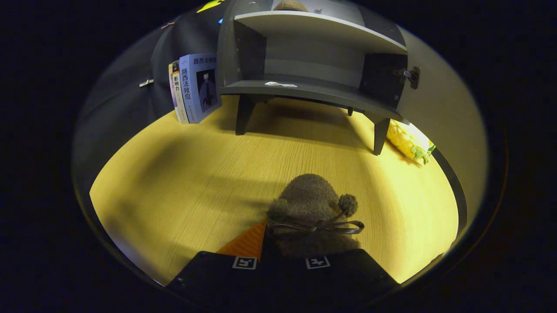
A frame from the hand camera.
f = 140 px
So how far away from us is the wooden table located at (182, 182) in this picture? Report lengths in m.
~0.195 m
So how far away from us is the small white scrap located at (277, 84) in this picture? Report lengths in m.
~0.224 m
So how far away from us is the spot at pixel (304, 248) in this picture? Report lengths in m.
~0.088 m
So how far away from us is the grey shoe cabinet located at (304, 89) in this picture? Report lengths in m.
~0.207 m
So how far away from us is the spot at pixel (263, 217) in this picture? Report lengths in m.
~0.171 m
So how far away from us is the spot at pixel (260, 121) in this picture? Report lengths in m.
~0.364 m
